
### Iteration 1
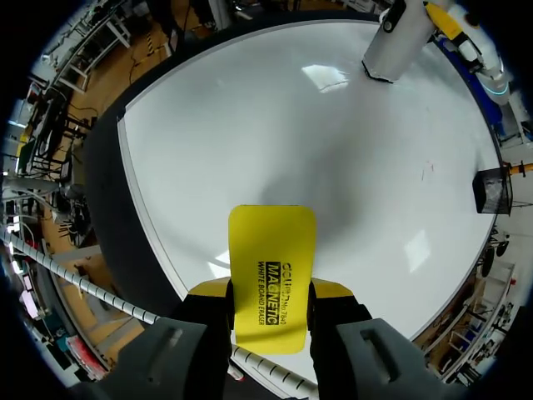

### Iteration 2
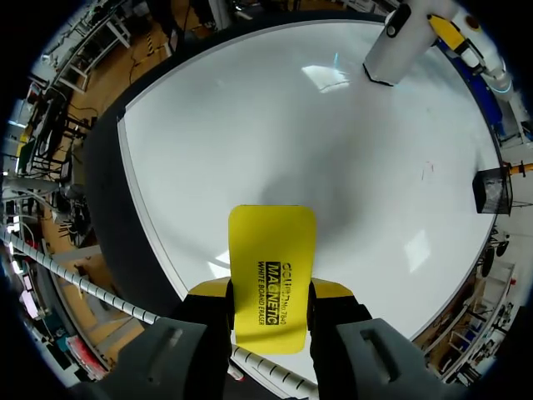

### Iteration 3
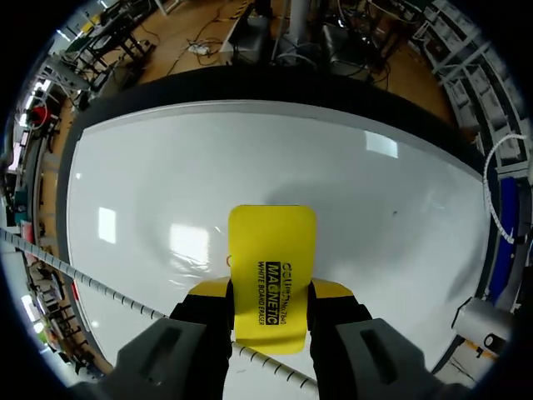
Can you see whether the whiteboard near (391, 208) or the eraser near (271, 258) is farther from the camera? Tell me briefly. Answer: That would be the whiteboard.
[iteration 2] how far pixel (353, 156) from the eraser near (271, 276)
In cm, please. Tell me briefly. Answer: That's roughly 15.1 centimetres.
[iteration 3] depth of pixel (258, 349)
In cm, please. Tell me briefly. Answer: It's roughly 8.4 centimetres from the lens.
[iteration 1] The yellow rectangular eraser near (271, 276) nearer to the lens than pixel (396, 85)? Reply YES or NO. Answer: YES
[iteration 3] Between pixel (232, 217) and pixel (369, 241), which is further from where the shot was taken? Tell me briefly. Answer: I'd go with pixel (369, 241).
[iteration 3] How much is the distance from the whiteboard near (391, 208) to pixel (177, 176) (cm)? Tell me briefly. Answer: About 21.9 centimetres, straight-line.
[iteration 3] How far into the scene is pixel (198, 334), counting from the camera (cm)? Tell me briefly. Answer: Its depth is about 4.6 centimetres.
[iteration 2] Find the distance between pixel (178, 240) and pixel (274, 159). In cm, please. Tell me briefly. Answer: It's about 13.5 centimetres.
